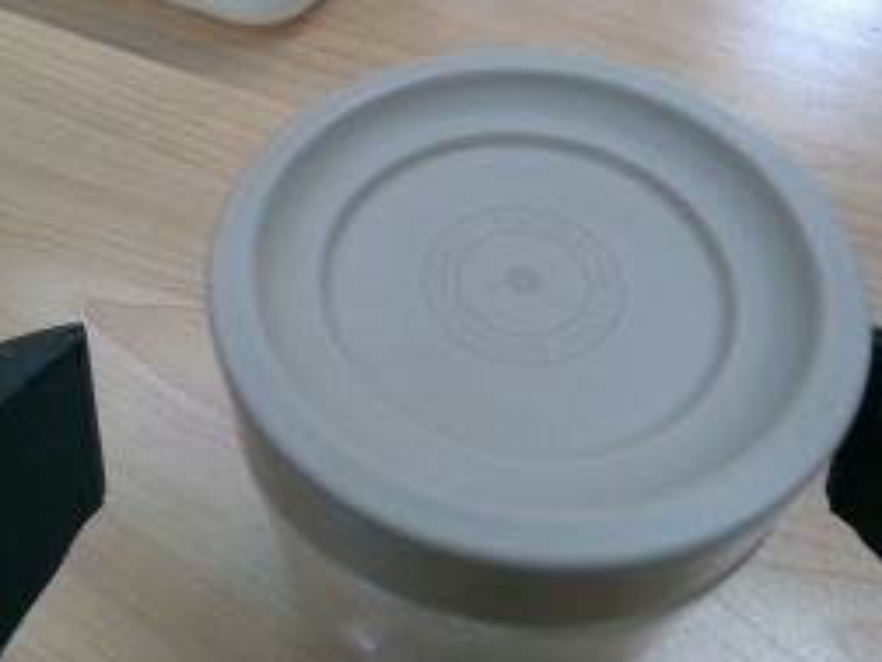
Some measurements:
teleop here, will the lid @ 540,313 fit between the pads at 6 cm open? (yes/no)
no
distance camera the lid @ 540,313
The depth is 10.0 cm.
